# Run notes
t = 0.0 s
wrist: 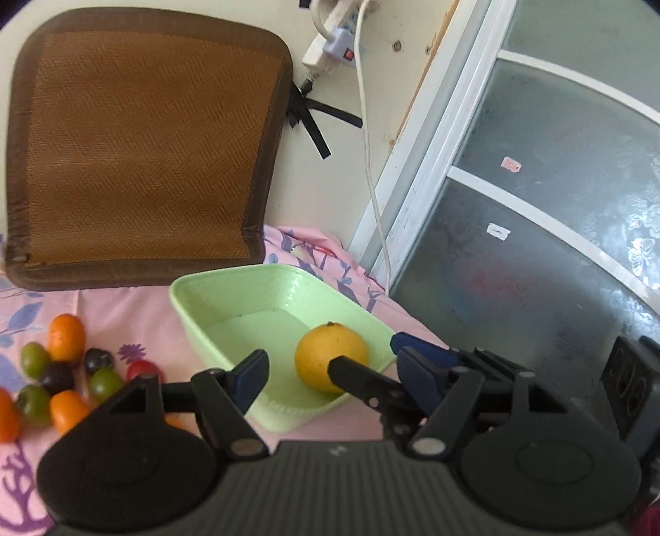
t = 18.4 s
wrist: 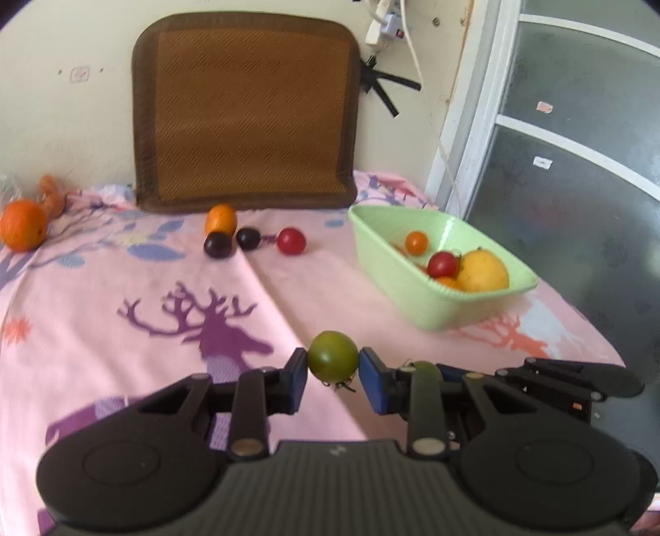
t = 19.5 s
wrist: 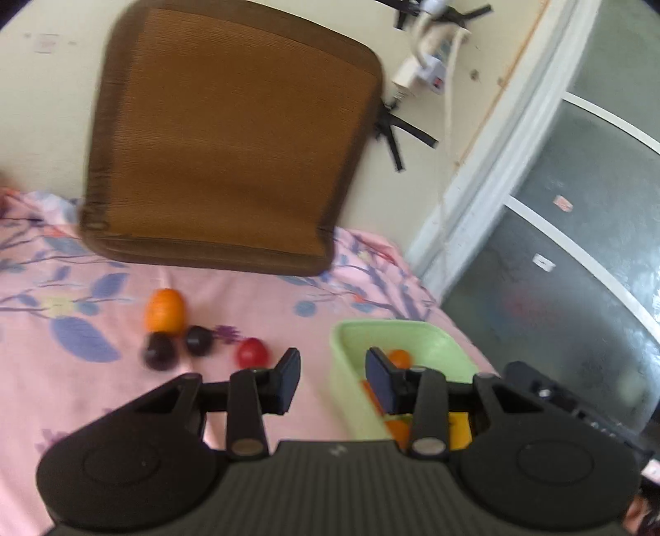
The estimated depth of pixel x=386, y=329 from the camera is 30.2 cm.
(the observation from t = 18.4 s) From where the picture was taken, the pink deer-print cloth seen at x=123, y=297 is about 20.6 cm away.
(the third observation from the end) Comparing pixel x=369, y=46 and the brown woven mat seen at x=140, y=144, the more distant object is pixel x=369, y=46.
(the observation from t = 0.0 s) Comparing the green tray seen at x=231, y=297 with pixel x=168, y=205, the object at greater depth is pixel x=168, y=205.
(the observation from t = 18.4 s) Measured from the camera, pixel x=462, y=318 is 25.0 cm away.
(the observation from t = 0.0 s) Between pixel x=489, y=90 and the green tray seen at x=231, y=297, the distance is 56.5 cm.
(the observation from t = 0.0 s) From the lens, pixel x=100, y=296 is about 25.1 cm away.
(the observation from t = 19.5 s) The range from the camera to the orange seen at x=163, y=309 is 20.6 cm.
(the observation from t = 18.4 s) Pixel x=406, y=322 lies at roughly 26.1 cm from the camera.
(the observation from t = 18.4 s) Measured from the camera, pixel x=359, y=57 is 45.1 cm away.
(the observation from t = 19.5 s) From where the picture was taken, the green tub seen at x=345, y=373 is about 22.0 cm away.
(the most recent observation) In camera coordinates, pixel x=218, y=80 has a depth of 28.2 cm.
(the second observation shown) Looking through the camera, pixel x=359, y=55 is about 44.8 cm away.
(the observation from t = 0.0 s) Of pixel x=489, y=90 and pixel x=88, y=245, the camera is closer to pixel x=88, y=245.
